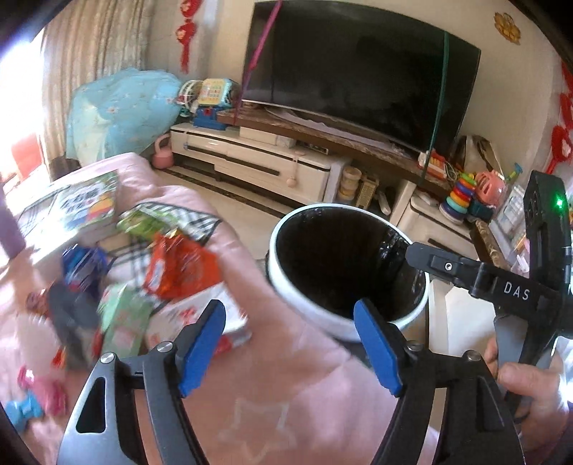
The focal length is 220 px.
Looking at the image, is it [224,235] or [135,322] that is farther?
[224,235]

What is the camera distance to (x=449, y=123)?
2.503 feet

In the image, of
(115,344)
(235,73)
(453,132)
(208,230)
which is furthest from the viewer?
(235,73)

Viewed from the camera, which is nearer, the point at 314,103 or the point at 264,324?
the point at 264,324

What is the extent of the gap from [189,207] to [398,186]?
106.7 cm

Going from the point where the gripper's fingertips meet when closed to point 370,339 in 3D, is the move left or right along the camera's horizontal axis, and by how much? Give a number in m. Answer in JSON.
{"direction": "right", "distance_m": 0.038}

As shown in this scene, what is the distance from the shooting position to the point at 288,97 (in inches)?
40.51

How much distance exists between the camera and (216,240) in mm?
252

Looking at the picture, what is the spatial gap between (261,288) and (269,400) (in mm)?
107

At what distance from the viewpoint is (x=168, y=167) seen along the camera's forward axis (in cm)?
143.1

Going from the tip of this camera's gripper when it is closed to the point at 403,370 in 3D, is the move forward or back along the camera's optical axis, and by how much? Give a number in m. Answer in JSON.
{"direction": "back", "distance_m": 0.066}

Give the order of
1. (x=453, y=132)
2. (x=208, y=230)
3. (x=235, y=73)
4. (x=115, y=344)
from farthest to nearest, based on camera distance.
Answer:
(x=235, y=73) → (x=453, y=132) → (x=208, y=230) → (x=115, y=344)

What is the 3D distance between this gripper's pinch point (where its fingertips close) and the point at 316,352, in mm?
82

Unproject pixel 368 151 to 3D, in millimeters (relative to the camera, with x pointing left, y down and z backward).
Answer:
(-349, -425, -891)

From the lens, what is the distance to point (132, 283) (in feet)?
0.620

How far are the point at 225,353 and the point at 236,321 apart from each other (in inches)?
1.26

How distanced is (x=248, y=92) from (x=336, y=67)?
0.547m

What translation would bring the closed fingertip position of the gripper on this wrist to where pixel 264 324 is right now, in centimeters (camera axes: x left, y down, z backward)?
(2.3, 3.6, -6.5)

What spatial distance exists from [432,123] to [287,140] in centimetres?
73.8

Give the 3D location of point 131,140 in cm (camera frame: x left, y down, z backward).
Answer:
(104.0, -70.2, -107.5)

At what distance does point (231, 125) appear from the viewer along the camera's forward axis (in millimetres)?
1194

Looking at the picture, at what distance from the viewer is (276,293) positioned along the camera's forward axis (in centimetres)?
21.7

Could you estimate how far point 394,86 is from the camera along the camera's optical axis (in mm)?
776

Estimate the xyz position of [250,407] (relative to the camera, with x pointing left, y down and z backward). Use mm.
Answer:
(32, 131, -147)

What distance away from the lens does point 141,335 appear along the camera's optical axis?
0.159 m

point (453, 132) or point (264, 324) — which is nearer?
point (264, 324)

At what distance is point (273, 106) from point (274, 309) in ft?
4.192
